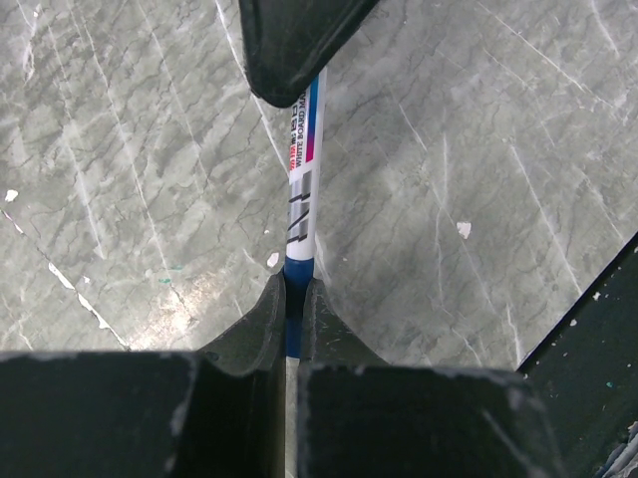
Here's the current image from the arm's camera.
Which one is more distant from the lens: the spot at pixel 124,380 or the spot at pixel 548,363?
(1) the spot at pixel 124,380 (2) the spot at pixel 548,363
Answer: 2
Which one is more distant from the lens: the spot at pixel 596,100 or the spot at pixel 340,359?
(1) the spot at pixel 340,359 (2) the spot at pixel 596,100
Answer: 2
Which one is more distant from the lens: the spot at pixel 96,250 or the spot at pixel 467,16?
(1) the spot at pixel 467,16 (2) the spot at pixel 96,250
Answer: 1
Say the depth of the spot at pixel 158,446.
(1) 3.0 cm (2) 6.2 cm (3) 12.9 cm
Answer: 1
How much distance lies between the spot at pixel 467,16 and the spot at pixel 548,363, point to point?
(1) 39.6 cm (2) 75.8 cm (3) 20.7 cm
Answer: 3
